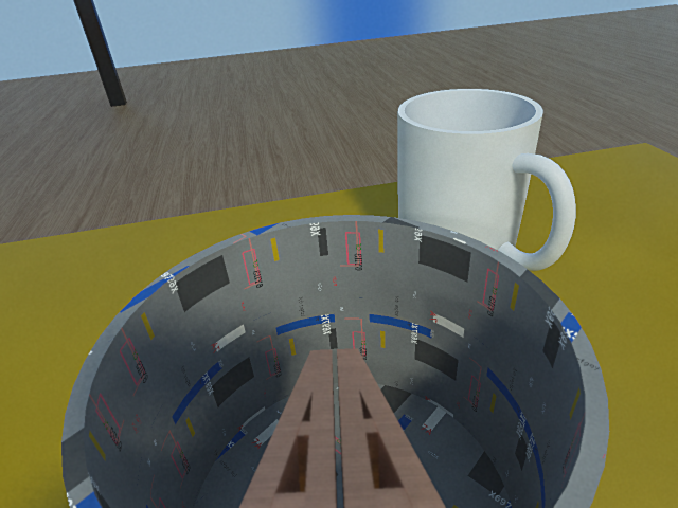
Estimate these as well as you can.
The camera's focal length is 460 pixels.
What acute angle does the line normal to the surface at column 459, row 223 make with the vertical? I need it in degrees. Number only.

89

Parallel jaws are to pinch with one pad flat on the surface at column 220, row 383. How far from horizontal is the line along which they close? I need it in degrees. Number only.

0

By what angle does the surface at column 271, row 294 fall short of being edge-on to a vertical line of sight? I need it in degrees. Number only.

0

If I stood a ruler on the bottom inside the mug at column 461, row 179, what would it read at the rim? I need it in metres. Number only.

0.094

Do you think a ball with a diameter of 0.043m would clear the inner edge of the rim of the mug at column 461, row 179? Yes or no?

Yes

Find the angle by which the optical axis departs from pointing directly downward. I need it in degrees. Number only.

55

